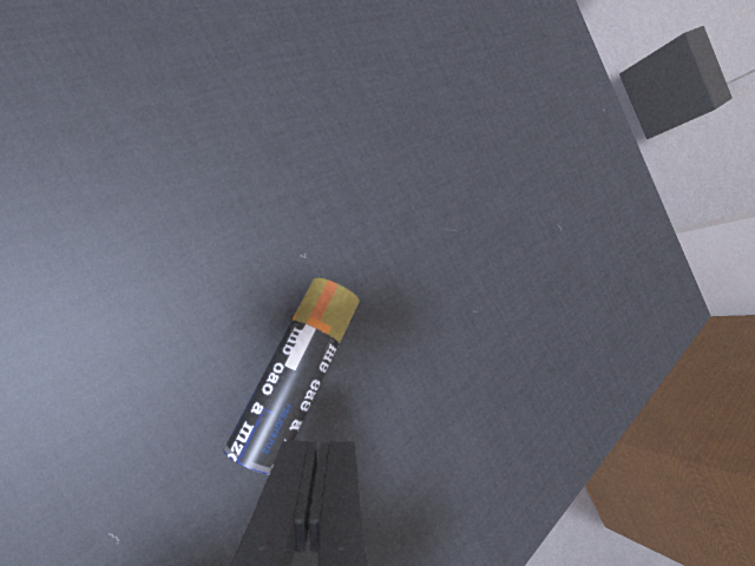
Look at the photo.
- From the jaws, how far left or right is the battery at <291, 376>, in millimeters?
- left 15 mm
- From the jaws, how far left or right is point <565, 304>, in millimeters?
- right 135 mm
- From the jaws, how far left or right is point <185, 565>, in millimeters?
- left 52 mm
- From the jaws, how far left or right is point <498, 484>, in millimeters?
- right 78 mm
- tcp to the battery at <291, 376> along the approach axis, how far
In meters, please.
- ~0.04 m
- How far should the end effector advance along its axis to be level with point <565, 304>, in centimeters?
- ~13 cm
